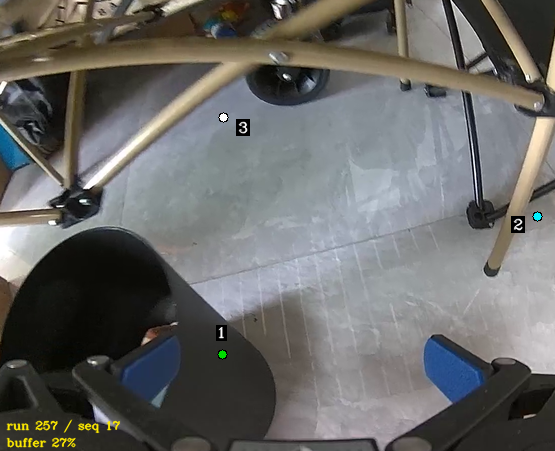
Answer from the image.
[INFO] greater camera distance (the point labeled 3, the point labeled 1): The point labeled 3
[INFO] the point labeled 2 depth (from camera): 0.48 metres
